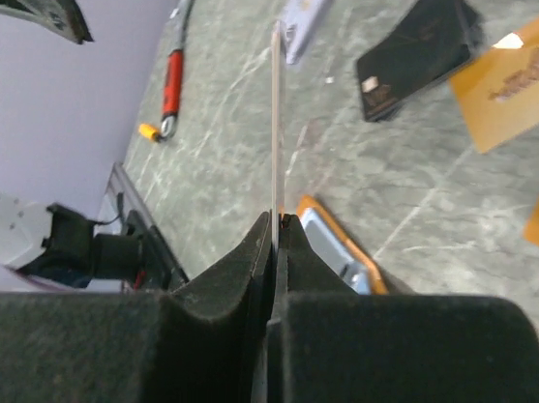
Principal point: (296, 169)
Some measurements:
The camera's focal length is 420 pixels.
Q1. Could you estimate the x, y, z coordinates of the black card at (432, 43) relative to the camera? I'd like them in millimeters, and the axes are x right, y down, z forward.
A1. (86, -80, 264)

